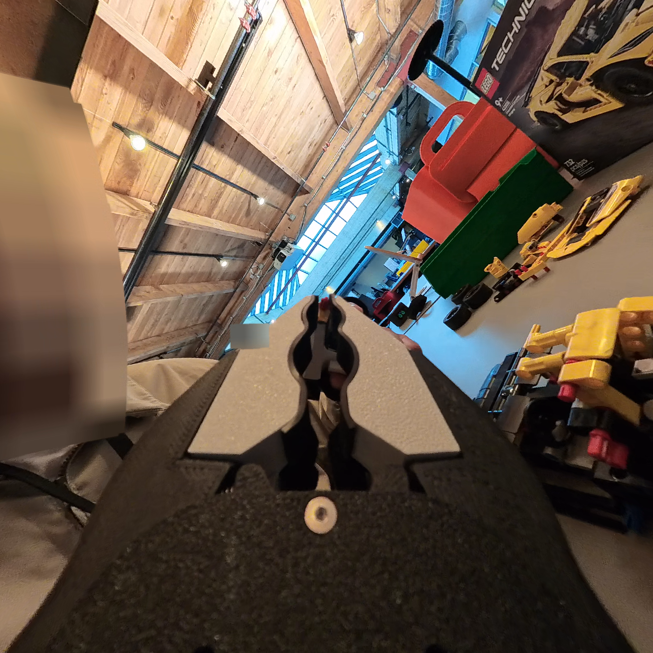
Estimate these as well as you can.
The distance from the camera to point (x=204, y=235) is 415.5 cm.
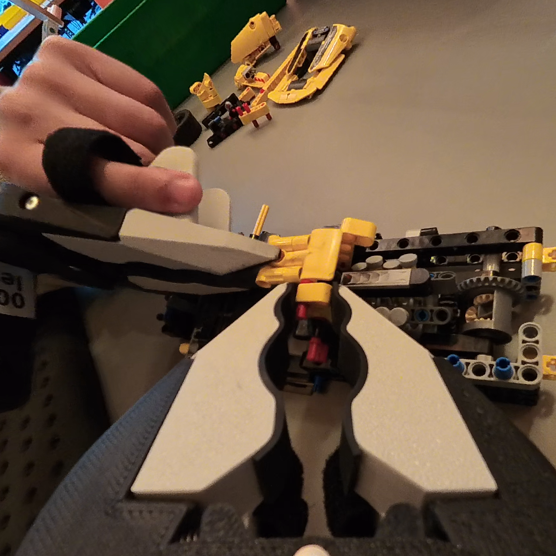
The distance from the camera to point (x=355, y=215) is 24.7 cm.
